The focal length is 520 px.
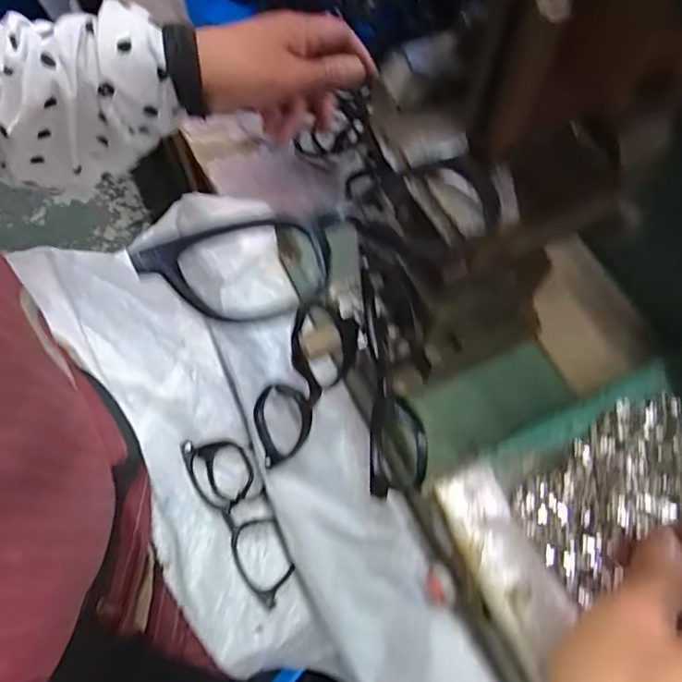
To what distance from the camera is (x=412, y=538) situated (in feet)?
1.054

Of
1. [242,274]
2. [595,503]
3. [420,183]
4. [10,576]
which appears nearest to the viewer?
[10,576]

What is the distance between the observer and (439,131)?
0.719 feet

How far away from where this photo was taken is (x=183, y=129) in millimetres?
469

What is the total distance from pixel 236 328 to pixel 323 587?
19.0 centimetres

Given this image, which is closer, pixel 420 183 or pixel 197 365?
pixel 420 183

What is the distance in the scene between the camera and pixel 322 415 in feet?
1.154

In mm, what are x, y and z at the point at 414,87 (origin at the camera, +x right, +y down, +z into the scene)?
(33, -115, 237)

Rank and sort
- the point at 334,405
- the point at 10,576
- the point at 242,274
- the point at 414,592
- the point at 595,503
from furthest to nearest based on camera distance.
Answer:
the point at 242,274 → the point at 334,405 → the point at 414,592 → the point at 595,503 → the point at 10,576

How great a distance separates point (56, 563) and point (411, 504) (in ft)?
0.643

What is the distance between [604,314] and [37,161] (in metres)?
0.406

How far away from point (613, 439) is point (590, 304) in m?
0.112

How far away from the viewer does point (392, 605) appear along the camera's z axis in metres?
0.326

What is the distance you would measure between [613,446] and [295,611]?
0.274 meters

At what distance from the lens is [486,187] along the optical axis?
20.3 centimetres

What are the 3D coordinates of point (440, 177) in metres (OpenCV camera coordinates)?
(0.040, -0.066, 0.210)

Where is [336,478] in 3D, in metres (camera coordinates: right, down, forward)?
(-0.003, 0.090, 0.344)

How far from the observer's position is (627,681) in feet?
0.550

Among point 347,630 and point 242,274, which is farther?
point 242,274

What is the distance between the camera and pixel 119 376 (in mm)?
429

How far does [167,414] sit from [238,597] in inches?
6.04

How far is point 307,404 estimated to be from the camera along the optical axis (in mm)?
333

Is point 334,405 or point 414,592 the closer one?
point 414,592
